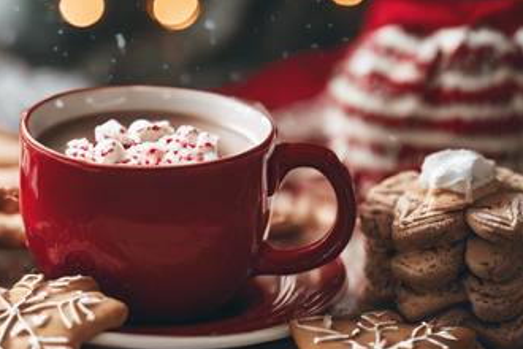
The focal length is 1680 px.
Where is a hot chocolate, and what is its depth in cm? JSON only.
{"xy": [145, 140], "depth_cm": 61.8}
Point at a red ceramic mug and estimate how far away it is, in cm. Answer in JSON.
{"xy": [167, 207], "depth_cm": 59.0}
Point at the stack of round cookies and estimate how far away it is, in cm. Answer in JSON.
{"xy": [466, 248], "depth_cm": 60.4}
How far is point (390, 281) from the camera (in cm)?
62.3
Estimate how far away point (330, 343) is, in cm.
58.5
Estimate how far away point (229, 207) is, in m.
0.600
